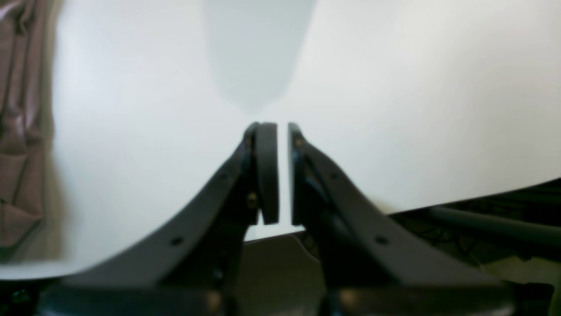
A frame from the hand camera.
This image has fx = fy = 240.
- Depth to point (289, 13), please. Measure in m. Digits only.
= 0.203
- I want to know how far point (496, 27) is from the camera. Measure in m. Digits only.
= 0.246
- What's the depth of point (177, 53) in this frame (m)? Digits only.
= 0.186
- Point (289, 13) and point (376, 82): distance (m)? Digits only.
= 0.097
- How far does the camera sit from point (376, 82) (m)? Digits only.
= 0.219
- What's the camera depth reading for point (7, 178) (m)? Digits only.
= 0.160
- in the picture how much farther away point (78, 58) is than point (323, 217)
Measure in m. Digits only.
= 0.093
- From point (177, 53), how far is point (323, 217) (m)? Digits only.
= 0.174
